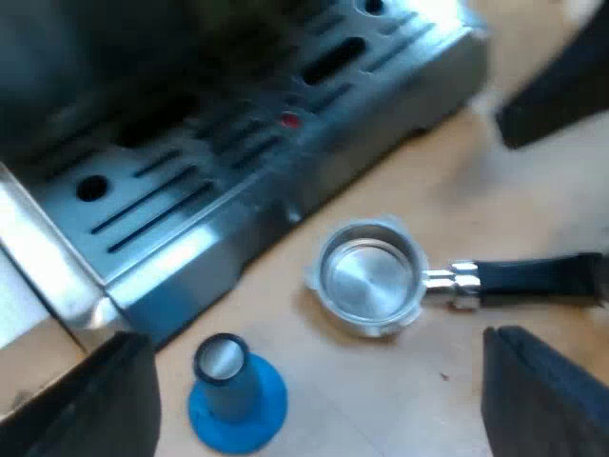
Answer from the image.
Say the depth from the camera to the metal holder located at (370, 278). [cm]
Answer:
32.3
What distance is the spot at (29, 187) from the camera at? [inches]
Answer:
12.3
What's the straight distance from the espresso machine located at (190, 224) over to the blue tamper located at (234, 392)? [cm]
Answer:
9.4
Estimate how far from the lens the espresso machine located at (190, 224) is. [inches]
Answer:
11.8
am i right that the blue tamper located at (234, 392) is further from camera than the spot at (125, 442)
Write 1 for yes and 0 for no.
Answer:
1
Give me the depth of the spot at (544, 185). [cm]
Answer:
38.2
